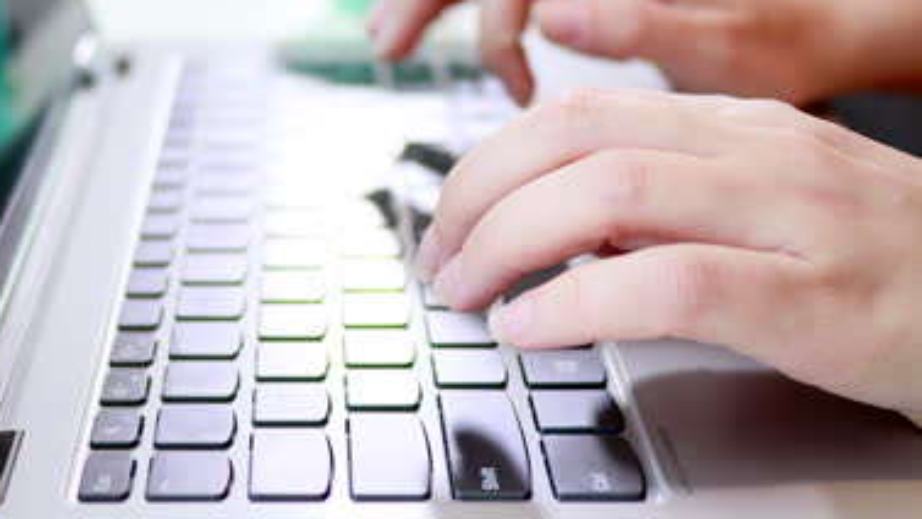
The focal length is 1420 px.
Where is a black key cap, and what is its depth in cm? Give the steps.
Location: (485, 446)
Edge pixels: (463, 392), (505, 498)
Size in the image = √((505 - 463)² + (498 - 392)²) = 114 px
Physical size ≈ 2.2 cm
Depth = focal length · physical size / size in the image = 1420 · 2.2 / 114 = 27.4 cm
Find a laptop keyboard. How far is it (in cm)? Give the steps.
Location: (321, 329)
Edge pixels: (145, 216), (639, 500)
Size in the image = √((639 - 145)² + (500 - 216)²) = 570 px
Physical size ≈ 12.0 cm
Depth = focal length · physical size / size in the image = 1420 · 12.0 / 570 = 29.9 cm
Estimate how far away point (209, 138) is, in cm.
38.7
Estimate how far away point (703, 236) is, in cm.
28.3
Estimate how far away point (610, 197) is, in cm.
28.3
